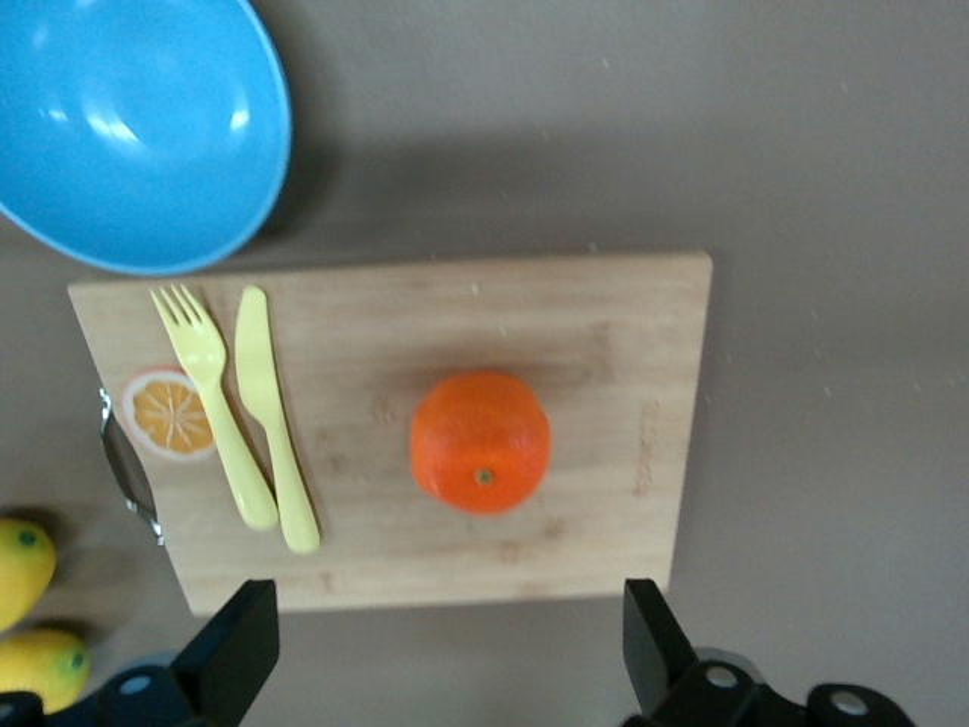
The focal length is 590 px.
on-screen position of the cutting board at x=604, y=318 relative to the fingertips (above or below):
above
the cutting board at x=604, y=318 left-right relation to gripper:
right
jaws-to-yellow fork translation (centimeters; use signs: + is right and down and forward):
[-14.0, -3.2, +15.9]
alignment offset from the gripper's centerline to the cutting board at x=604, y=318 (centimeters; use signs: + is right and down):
[+7.2, -7.6]
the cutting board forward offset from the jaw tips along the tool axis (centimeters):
15.7
